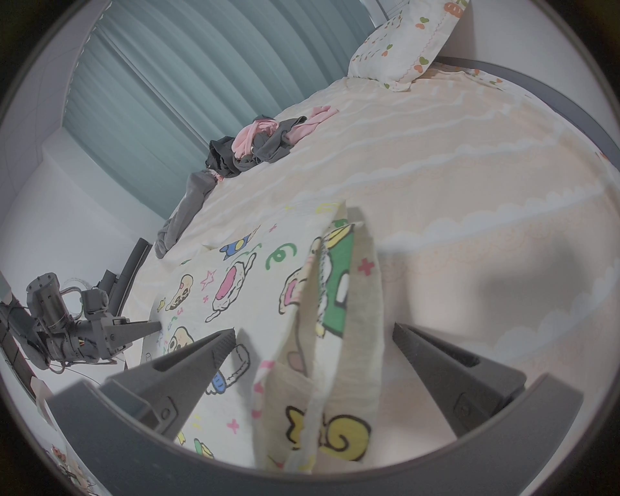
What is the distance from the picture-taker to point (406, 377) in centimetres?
6.1

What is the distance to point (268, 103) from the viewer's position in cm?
102.8

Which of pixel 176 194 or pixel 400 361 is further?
pixel 176 194

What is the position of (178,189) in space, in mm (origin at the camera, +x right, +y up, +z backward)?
(-1598, 723, -1646)

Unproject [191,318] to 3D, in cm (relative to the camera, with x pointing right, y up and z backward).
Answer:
(-10.3, -6.0, -11.9)

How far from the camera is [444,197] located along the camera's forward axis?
99 millimetres

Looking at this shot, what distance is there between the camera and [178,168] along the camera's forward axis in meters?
1.421

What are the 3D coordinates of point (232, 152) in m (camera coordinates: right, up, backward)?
(-0.218, 0.268, -0.404)

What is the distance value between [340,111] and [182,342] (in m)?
0.466

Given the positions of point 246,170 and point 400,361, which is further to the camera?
point 246,170

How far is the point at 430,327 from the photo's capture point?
0.067 meters

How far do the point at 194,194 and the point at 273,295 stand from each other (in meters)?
0.571

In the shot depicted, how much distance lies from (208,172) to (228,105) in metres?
1.017

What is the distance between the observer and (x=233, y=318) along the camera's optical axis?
9.7cm

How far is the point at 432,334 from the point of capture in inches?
2.57

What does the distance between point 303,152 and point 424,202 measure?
0.227 metres

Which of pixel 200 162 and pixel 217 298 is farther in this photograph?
pixel 200 162

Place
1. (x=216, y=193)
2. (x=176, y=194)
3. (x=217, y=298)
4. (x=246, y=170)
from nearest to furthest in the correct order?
(x=217, y=298)
(x=246, y=170)
(x=216, y=193)
(x=176, y=194)

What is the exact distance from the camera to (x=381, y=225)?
11.2cm

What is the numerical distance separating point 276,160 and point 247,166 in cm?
11.0

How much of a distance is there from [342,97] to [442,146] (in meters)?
0.405

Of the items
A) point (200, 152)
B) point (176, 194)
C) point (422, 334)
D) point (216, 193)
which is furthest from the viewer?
point (176, 194)

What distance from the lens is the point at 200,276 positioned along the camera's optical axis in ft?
0.530
